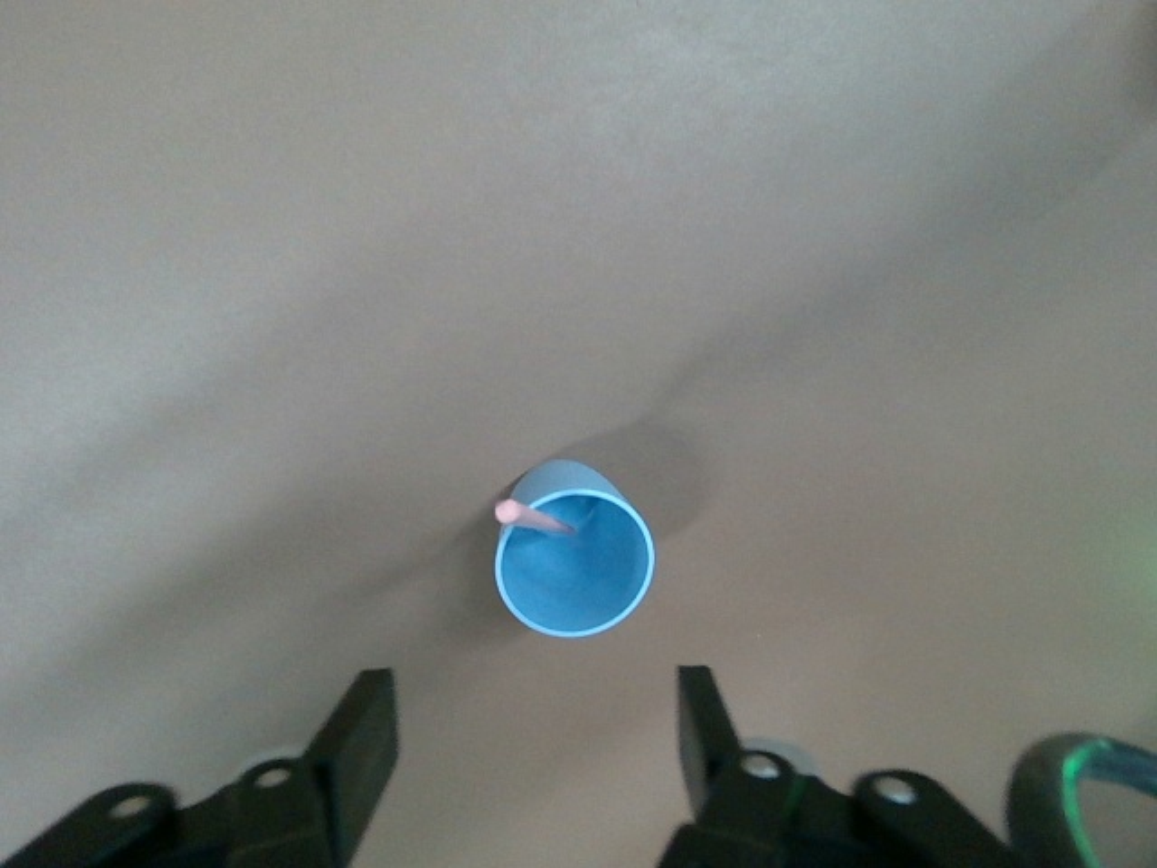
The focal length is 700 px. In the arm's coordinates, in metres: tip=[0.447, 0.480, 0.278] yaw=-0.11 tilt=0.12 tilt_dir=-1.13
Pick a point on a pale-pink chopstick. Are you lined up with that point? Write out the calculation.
Pale-pink chopstick: at (532, 519)
Where the gripper would land: (531, 437)
Error right in the image ≈ 0.000 m
Error up in the image ≈ -0.016 m
Image right, in the arm's axes = (cos(yaw), sin(yaw)) = (cos(-0.11), sin(-0.11)) = (0.994, -0.110)
Image up, in the arm's axes = (-sin(yaw), cos(yaw)) = (0.110, 0.994)
Move = error right · image right + error up · image up = 0.000 · (0.994, -0.110) + (-0.016) · (0.110, 0.994) = (-0.002, -0.016) m
Goal = tip + move = (0.447, 0.480) + (-0.002, -0.016) = (0.445, 0.464) m
Distance to move = √((-0.002)² + (-0.016)²) = 0.016 m
Lined up (within 0.02 m)? 0.016 < 0.02, so yes
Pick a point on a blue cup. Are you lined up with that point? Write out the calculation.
Blue cup: at (575, 565)
Where the gripper would land: (531, 437)
Error right in the image ≈ 0.025 m
Error up in the image ≈ -0.071 m
Image right, in the arm's axes = (cos(yaw), sin(yaw)) = (cos(-0.11), sin(-0.11)) = (0.994, -0.110)
Image up, in the arm's axes = (-sin(yaw), cos(yaw)) = (0.110, 0.994)
Move = error right · image right + error up · image up = 0.025 · (0.994, -0.110) + (-0.071) · (0.110, 0.994) = (0.017, -0.073) m
Goal = tip + move = (0.447, 0.480) + (0.017, -0.073) = (0.464, 0.407) m
Distance to move = √(0.017² + (-0.073)²) = 0.075 m
Lined up (within 0.02 m)? 0.075 ≥ 0.02, so no
